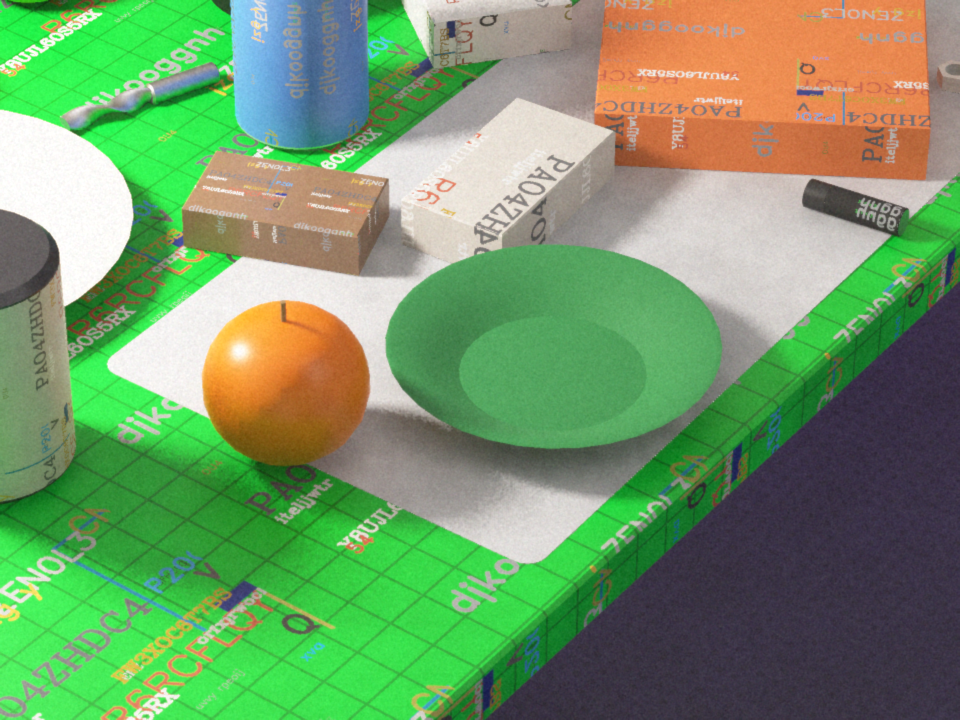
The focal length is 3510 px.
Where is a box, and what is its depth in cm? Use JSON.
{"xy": [286, 212], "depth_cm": 163.5}
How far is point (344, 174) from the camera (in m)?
1.660
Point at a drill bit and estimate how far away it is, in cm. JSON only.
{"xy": [144, 96], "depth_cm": 174.1}
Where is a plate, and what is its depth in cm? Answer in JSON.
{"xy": [553, 346], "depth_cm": 158.6}
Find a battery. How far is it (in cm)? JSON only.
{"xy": [855, 207], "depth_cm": 166.1}
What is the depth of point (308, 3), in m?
1.661
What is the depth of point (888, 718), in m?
2.492
